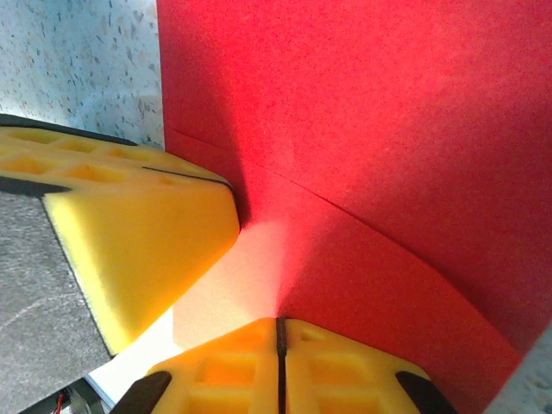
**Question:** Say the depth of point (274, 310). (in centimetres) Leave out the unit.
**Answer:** 9.4

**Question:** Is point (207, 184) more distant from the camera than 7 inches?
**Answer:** no

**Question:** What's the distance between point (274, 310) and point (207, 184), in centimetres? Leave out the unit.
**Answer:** 4.0

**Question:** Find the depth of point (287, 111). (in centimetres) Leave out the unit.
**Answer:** 6.9

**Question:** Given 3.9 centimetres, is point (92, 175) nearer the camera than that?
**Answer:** no

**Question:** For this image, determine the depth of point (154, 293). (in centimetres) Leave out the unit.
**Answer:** 6.9

